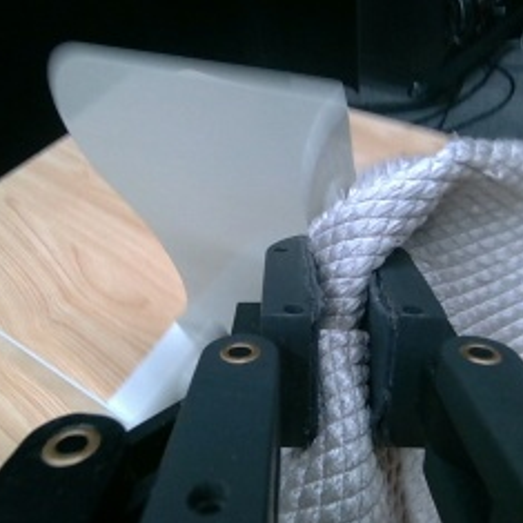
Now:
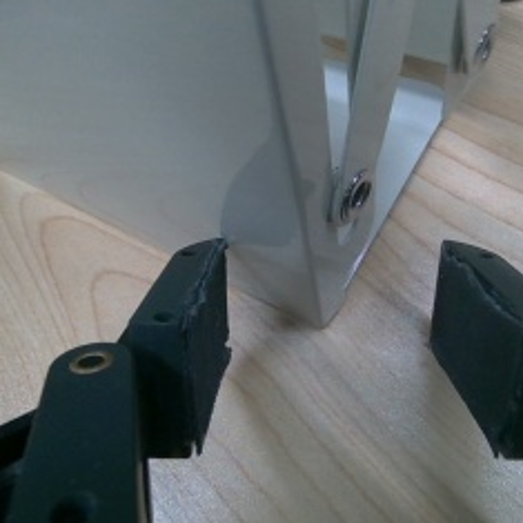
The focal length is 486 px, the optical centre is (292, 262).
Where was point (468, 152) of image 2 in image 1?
out of view
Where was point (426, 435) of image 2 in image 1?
out of view
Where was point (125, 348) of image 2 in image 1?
on the gripper
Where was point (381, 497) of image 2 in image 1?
out of view
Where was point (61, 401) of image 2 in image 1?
on the gripper
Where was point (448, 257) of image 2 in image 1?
on the gripper
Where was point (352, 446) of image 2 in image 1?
out of view
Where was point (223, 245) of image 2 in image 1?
on the gripper
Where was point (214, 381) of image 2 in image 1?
on the gripper
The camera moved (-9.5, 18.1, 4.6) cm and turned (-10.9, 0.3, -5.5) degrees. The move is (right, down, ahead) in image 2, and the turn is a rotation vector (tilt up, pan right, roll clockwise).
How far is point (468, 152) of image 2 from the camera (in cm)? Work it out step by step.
In image 1: out of view, so can't triangulate
Depth by eye ≈ 13.7 cm
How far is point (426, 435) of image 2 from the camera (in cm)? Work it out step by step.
In image 1: out of view, so can't triangulate
Depth by eye ≈ 10.0 cm
